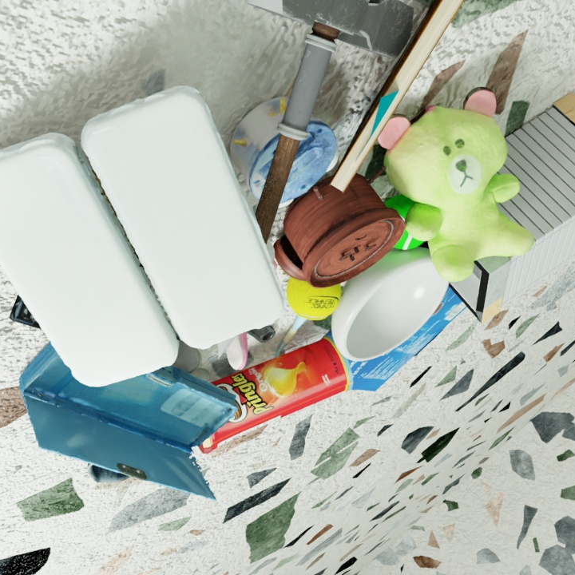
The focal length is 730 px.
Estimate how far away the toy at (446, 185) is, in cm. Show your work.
Edges: (427, 107), (473, 268)
Actual span across the line of sight ~ 18.2 cm
Span in the image = sqrt((473 - 427)**2 + (268 - 107)**2) = 167 px
Depth = focal length * actual span / span in the image = 730 * 18.2 / 167 = 79.6 cm
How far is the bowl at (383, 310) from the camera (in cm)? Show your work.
Edges: (333, 341), (436, 269)
Actual span across the line of sight ~ 16.1 cm
Span in the image = sqrt((436 - 333)**2 + (341 - 269)**2) = 126 px
Depth = focal length * actual span / span in the image = 730 * 16.1 / 126 = 93.3 cm
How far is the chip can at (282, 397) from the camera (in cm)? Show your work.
Edges: (199, 446), (347, 378)
Actual span across the line of sight ~ 21.4 cm
Span in the image = sqrt((347 - 199)**2 + (446 - 378)**2) = 163 px
Depth = focal length * actual span / span in the image = 730 * 21.4 / 163 = 95.8 cm
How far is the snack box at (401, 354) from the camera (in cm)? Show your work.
Edges: (347, 384), (465, 306)
Actual span across the line of sight ~ 21.6 cm
Span in the image = sqrt((465 - 347)**2 + (384 - 306)**2) = 141 px
Depth = focal length * actual span / span in the image = 730 * 21.6 / 141 = 111.8 cm
